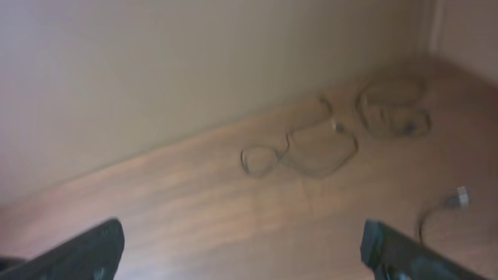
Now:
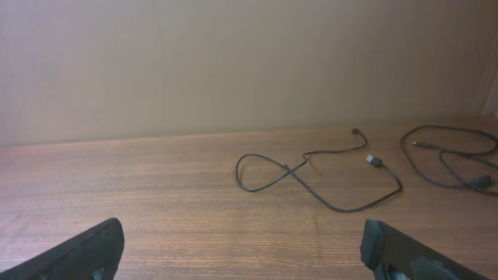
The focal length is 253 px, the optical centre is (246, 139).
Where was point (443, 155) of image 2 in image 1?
[383, 110]
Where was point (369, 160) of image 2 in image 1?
[334, 128]
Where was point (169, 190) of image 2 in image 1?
[200, 192]
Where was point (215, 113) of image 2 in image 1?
[208, 114]
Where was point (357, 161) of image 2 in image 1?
[326, 129]
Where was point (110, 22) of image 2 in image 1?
[98, 70]
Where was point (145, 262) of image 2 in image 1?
[208, 246]
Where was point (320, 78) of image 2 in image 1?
[284, 64]
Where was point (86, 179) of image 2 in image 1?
[134, 199]
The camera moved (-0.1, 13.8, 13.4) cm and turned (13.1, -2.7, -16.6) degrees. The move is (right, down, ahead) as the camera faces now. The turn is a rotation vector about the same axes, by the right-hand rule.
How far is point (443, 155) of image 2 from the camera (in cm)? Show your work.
Match in image 1: (383, 110)
Lens distortion: small
With the camera's turn undone = (383, 110) rotated by (-13.1, 2.7, 16.6) degrees = (396, 211)
Disparity in y = 211 - 155 = 56 px
Pixels from centre = 211 - 139 = 72 px
Depth = (focal length × move down - pixels from centre × move ahead) / disparity = (253 × 13.8 - 72 × 13.4) / 56 = (3491.4 - 964.8) / 56 = 2526.6 / 56 = 45.1 cm
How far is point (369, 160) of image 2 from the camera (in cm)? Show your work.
Match in image 1: (334, 128)
Lens distortion: small
With the camera's turn undone = (334, 128) rotated by (-13.1, 2.7, 16.6) degrees = (341, 215)
Disparity in y = 215 - 160 = 55 px
Pixels from centre = 215 - 139 = 76 px
Depth = (focal length × move down - pixels from centre × move ahead) / disparity = (253 × 13.8 - 76 × 13.4) / 55 = (3491.4 - 1018.4) / 55 = 2473 / 55 = 45.0 cm
